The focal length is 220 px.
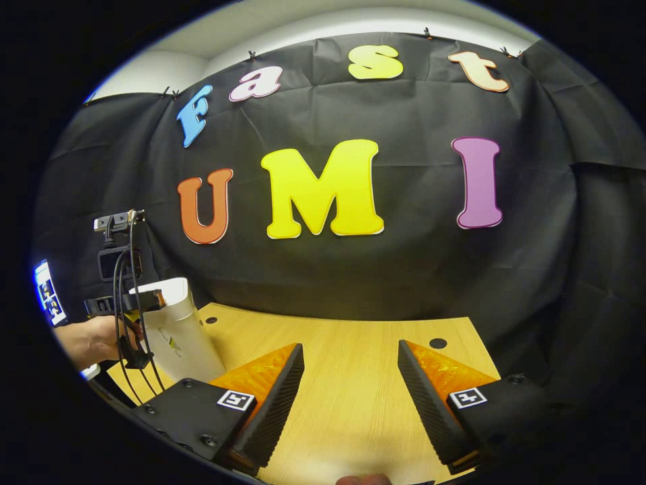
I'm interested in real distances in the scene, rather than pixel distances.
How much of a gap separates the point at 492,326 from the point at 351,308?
1.868 ft

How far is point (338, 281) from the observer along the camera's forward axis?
0.673 metres

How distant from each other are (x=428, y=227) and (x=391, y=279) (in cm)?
21.5

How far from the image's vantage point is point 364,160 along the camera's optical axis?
56.3cm

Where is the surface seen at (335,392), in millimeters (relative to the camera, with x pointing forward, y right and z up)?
(396, 15, -408)

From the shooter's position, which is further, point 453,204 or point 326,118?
point 326,118

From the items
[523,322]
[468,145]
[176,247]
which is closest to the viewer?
[468,145]

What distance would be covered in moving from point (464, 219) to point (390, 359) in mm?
501

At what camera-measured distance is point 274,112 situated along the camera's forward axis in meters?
0.617

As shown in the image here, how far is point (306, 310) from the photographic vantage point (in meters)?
0.759

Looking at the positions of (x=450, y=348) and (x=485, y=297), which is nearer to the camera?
(x=450, y=348)

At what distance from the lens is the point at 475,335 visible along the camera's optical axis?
19.23 inches

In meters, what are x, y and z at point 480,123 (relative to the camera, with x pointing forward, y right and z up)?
(0.421, 0.458, 0.427)

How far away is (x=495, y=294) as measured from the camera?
53.5 cm

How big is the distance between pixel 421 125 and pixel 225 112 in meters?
0.754

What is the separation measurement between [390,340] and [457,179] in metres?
0.587

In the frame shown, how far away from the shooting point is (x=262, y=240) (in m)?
0.702

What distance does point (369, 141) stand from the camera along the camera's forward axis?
0.550 metres

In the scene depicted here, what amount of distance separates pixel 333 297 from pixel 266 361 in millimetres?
603

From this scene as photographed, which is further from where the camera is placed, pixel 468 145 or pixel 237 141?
pixel 237 141

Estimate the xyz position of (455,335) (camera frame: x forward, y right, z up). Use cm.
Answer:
(52.7, 41.4, -33.9)

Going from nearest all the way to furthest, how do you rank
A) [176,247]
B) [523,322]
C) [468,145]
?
1. [468,145]
2. [523,322]
3. [176,247]

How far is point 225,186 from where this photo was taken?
700mm
